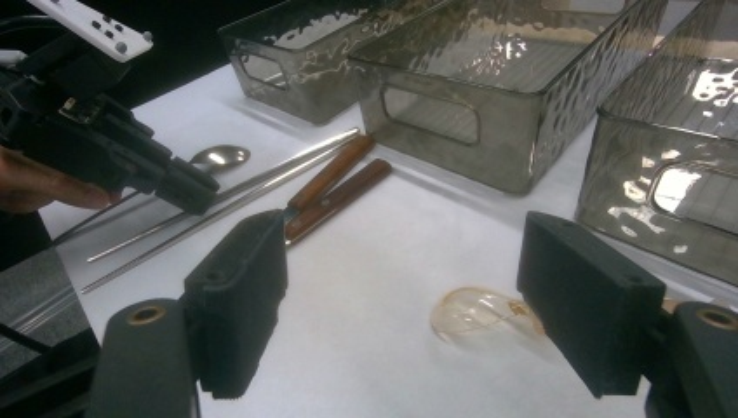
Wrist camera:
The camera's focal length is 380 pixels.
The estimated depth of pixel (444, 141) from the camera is 0.269m.
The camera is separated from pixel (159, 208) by 0.319m.
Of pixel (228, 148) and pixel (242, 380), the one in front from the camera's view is pixel (242, 380).
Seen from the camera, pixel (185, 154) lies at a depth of 0.377m.
